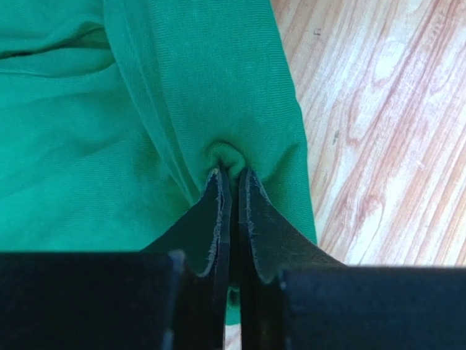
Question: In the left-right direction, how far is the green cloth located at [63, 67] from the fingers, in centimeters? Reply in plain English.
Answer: The horizontal offset in the image from the tool tip to the green cloth is 6.9 centimetres left.

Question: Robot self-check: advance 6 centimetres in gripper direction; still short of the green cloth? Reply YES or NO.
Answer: NO

